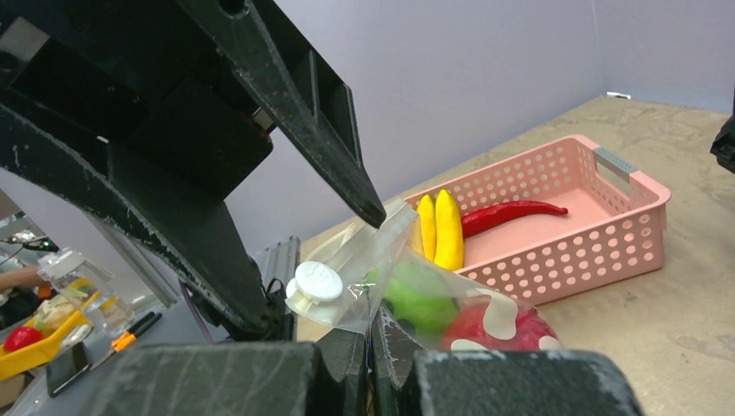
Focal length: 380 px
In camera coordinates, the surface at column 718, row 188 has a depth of 0.43 meters.
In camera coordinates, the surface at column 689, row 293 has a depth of 0.34 meters.
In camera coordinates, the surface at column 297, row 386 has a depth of 0.03 meters.
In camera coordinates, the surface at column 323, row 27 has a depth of 0.68 meters.
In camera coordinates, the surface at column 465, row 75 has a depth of 0.75 meters.
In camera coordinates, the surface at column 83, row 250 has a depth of 0.78 meters.
